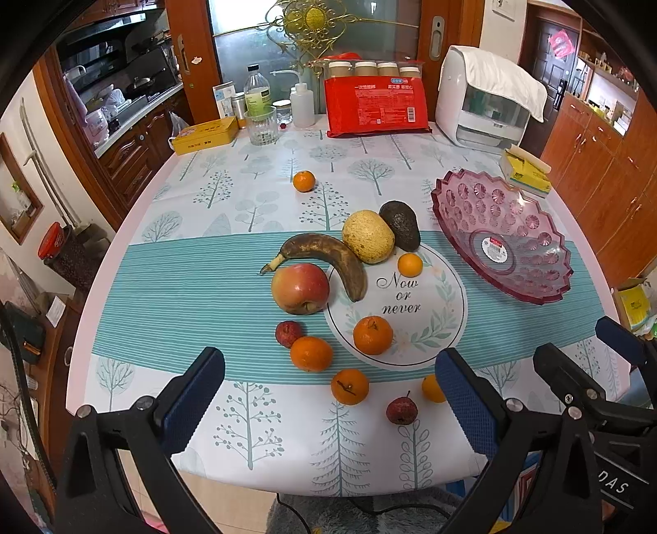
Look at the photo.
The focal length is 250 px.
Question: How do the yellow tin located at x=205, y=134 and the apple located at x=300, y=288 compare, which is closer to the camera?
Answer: the apple

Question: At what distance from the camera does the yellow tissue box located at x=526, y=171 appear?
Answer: 43.7 cm

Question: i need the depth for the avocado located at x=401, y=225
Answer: 34.0 cm

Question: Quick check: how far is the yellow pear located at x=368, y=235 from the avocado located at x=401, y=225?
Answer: 6.6 cm

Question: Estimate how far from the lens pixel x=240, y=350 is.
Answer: 29.2 cm

